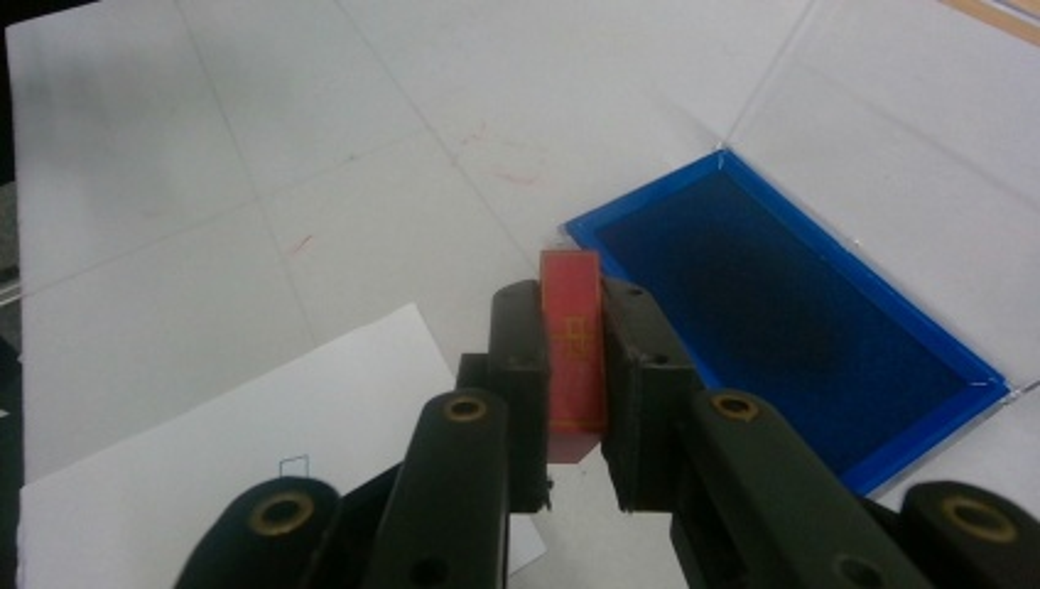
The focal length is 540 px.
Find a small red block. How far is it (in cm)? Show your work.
Location: (572, 300)
Endpoints: (570, 248), (574, 433)
Size in the image = √((574 - 570)² + (433 - 248)²) = 185 px
True size ≈ 3.4 cm
Distance = focal length · true size / size in the image = 540 · 3.4 / 185 = 9.9 cm
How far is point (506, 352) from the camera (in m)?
0.081
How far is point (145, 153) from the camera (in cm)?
28.0
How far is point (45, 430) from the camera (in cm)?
19.7
